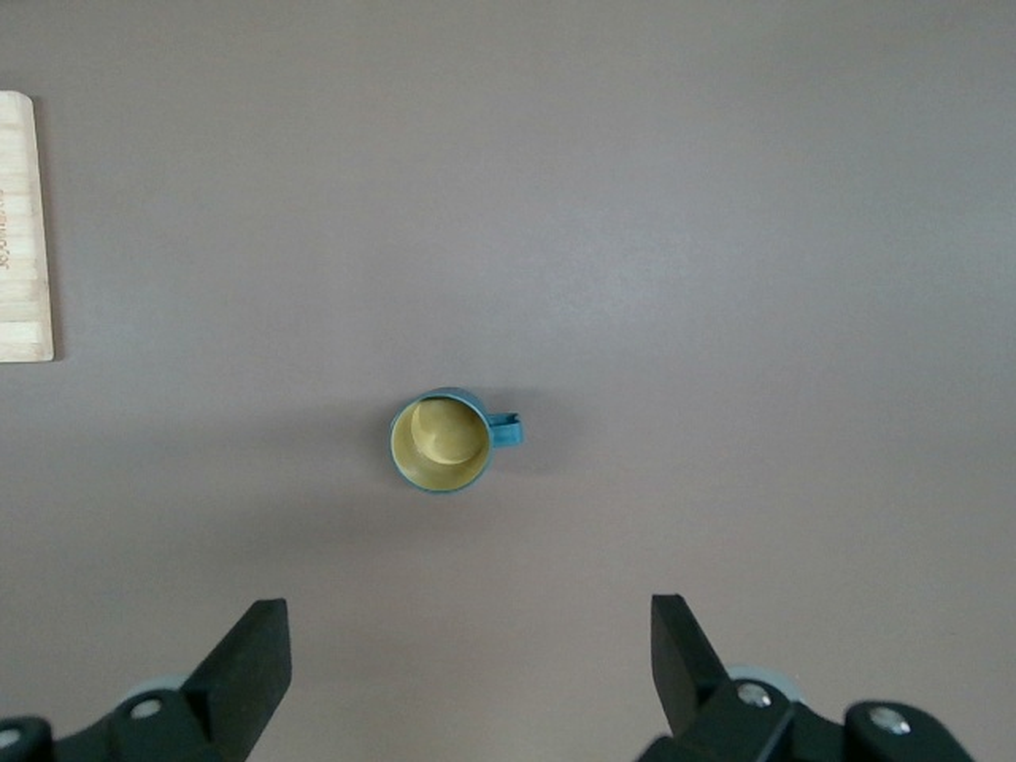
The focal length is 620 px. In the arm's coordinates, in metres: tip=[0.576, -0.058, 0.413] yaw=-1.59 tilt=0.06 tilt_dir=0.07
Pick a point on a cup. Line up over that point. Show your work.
Cup: at (446, 437)
Going straight down, the gripper lands at: (497, 428)
Offset right in the picture ~ -0.049 m
Offset up in the picture ~ -0.015 m
Picture right, in the arm's axes = (cos(yaw), sin(yaw)) = (cos(-1.59), sin(-1.59)) = (-0.019, -1.000)
Picture up, in the arm's axes = (-sin(yaw), cos(yaw)) = (1.000, -0.019)
Move = offset right * picture right + offset up * picture up = -0.049 * (-0.019, -1.000) + (-0.015) * (1.000, -0.019) = (-0.014, 0.049) m
Target = tip + move = (0.576, -0.058) + (-0.014, 0.049) = (0.562, -0.009) m
Length of the move = sqrt((-0.014)**2 + 0.049**2) = 0.051 m
Lined up before moving (within 0.02 m)? 0.051 >= 0.02, so no
